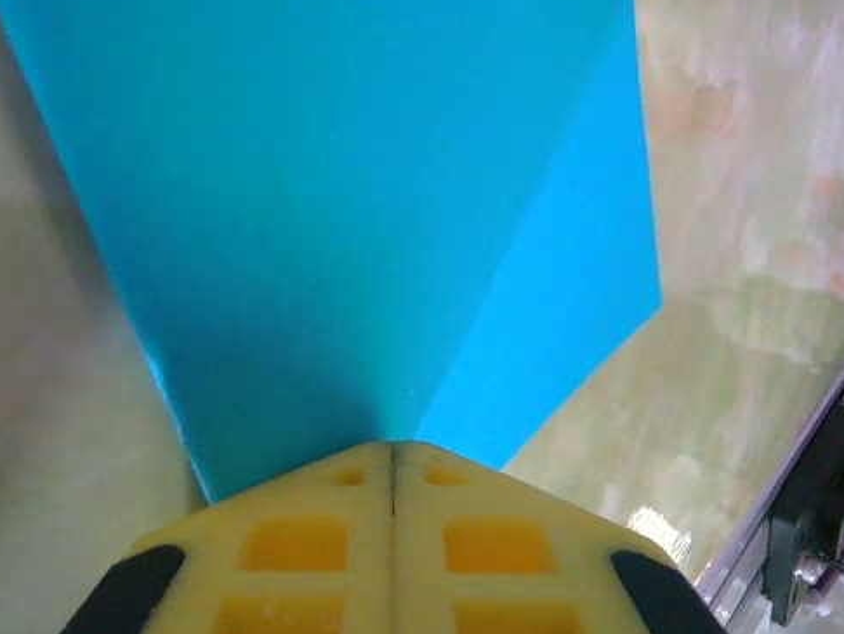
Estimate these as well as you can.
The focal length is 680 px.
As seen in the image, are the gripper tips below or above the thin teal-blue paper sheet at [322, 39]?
below

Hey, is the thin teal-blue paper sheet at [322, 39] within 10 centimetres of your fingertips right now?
yes

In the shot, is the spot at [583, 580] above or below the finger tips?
below

